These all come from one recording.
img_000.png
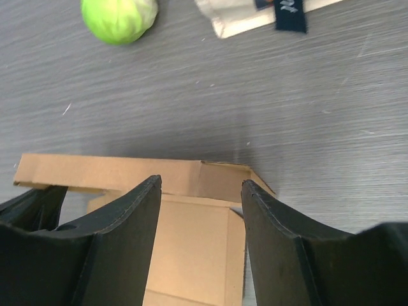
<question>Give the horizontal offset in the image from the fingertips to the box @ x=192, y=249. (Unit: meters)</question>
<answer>left: 0.015 m</answer>
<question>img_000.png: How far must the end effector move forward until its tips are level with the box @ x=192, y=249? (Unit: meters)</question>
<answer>0.033 m</answer>
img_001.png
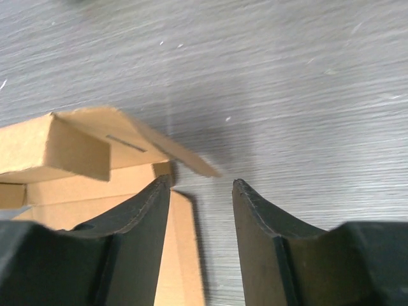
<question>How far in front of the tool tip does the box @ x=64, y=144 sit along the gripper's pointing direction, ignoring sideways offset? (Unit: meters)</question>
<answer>0.006 m</answer>
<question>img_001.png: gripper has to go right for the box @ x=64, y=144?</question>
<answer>no</answer>
